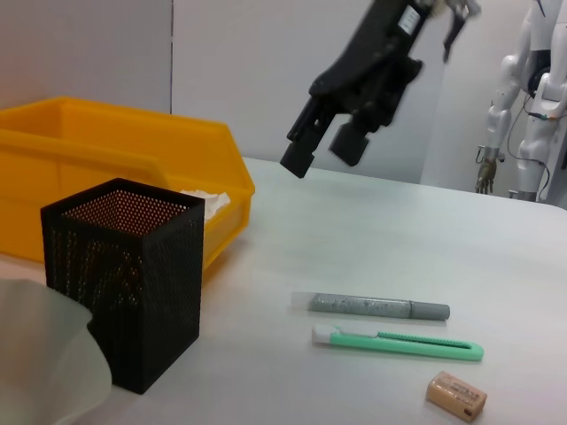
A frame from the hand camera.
The pen holder is roughly 9.6 centimeters across.
The overall length of the pen holder works out to 13.7 centimeters.
Looking at the bin at (x=64, y=145) and the pen holder, what sits nearer the lens is the pen holder.
